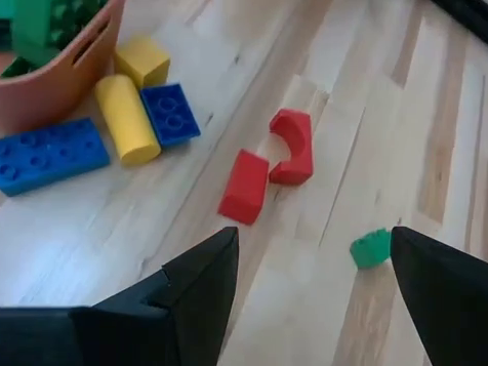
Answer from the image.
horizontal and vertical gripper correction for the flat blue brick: left by 165mm / up by 3mm
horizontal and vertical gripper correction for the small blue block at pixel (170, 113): left by 98mm / up by 22mm
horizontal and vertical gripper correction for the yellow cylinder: left by 121mm / up by 22mm
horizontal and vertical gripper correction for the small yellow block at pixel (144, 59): left by 117mm / up by 61mm
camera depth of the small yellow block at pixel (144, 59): 252mm
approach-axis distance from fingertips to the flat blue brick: 111mm
